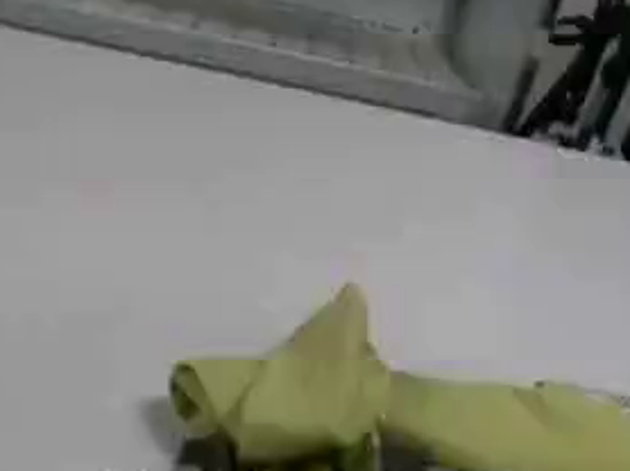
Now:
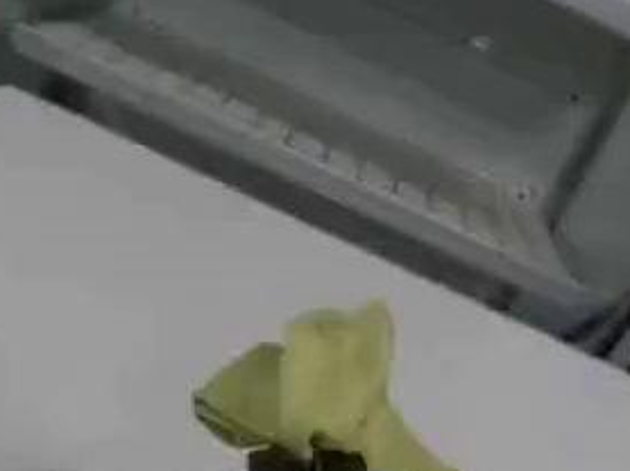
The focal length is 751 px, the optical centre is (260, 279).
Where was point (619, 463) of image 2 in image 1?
[459, 189]
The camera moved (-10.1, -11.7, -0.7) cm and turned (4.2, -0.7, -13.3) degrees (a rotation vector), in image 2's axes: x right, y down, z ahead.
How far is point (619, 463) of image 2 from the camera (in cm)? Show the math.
Match in image 1: (459, 189)
Lens distortion: small
Corrected for the turn = (459, 189) rotated by (-4.2, 0.7, 13.3) degrees = (477, 293)
Disparity in y = 293 - 463 = -170 px
Pixels from centre = 293 - 279 = 14 px
Depth = (focal length * move down - pixels from centre * move ahead) / disparity = (751 * (-11.7) - 14 * (-0.7)) / (-170) = (-8786.7 - (-9.8)) / (-170) = -8776.9 / (-170) = 51.6 cm
